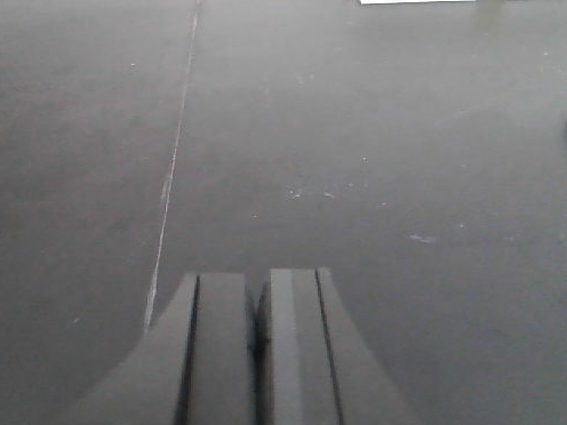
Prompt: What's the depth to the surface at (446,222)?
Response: About 13.2 inches

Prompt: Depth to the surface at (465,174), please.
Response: About 14.6 inches

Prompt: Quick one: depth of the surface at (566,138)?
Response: About 15.9 inches

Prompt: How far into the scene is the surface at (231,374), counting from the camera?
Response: About 3.5 inches

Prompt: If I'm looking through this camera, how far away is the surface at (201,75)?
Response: About 18.6 inches

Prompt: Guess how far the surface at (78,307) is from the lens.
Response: About 11.0 inches

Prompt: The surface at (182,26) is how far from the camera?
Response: About 21.9 inches

